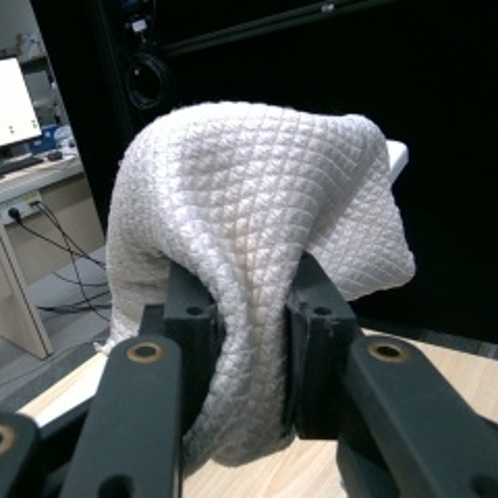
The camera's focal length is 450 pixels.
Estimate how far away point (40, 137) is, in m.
2.010
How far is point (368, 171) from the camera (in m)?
0.122
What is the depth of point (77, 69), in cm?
145.0
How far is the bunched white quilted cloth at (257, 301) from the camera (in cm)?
9.3
